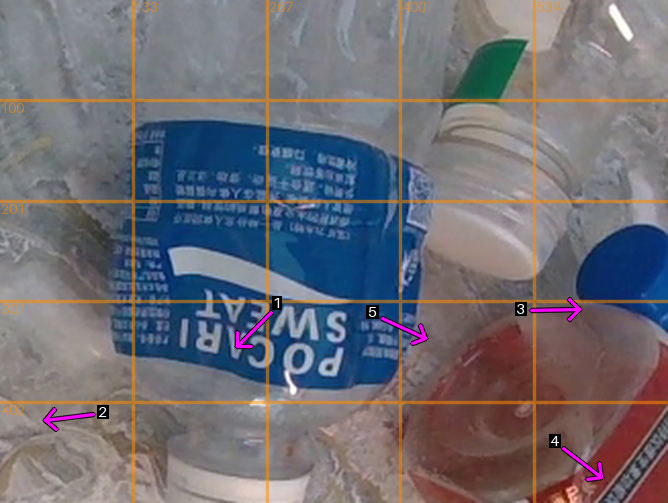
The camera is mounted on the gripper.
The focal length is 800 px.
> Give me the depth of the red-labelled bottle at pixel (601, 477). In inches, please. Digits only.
7.1
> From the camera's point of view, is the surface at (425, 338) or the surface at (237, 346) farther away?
surface at (425, 338)
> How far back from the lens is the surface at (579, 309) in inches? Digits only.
8.7
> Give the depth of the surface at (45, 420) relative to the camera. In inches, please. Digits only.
7.2
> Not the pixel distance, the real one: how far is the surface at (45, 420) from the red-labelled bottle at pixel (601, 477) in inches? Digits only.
5.1
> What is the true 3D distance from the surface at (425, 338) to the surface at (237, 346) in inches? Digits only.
3.9
